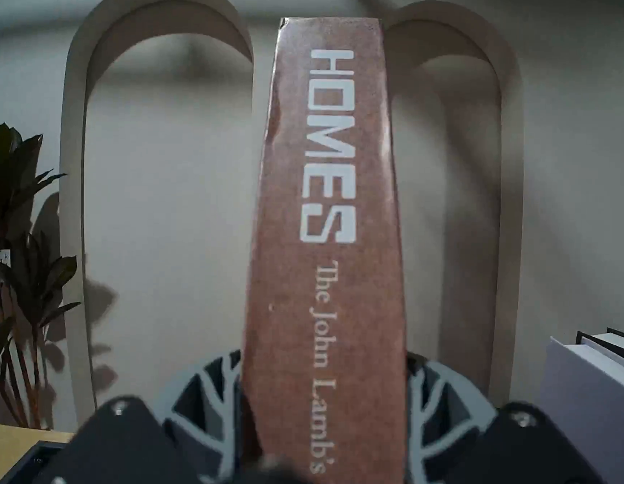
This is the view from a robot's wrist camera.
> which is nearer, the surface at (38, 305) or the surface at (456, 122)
the surface at (38, 305)
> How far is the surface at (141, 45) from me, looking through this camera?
5.1 ft
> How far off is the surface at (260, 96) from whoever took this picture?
4.7 ft
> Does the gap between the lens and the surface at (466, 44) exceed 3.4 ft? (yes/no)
yes
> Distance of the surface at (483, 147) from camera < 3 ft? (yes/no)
no
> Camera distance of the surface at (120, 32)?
5.0 ft
